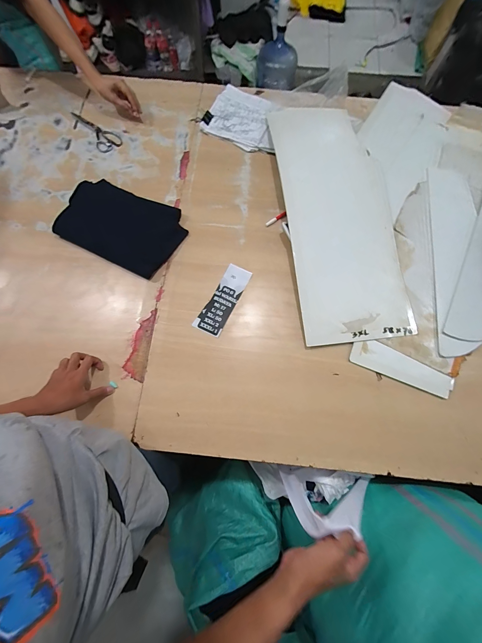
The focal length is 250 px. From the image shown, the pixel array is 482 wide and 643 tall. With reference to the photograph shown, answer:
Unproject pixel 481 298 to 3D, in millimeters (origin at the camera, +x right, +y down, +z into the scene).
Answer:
(657, -63, 684)

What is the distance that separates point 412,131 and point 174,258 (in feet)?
2.878

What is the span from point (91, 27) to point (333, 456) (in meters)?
2.560

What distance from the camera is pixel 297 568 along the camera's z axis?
38.1 centimetres

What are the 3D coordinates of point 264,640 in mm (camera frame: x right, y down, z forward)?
(30, 404, 317)

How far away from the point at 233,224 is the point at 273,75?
5.034ft

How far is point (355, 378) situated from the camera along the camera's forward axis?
0.638 metres

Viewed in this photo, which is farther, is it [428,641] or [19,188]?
[19,188]

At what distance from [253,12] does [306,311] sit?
6.425 feet

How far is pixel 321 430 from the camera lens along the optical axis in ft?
1.964

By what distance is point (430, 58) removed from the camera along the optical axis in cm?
177.3

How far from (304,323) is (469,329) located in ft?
1.419

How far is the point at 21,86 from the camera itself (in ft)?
3.042

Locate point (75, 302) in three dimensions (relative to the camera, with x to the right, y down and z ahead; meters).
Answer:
(-0.454, -0.051, 0.687)

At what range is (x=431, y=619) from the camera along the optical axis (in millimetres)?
375

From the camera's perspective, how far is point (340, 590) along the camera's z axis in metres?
0.490

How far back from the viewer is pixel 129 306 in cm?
67.9

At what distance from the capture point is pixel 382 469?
578 millimetres

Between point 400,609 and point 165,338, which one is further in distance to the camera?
point 165,338

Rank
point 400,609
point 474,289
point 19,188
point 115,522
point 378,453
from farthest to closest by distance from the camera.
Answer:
1. point 19,188
2. point 474,289
3. point 378,453
4. point 400,609
5. point 115,522

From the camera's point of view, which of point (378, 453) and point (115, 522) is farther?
point (378, 453)

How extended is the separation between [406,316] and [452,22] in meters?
2.282

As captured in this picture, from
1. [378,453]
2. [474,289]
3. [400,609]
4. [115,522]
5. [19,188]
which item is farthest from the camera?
[19,188]
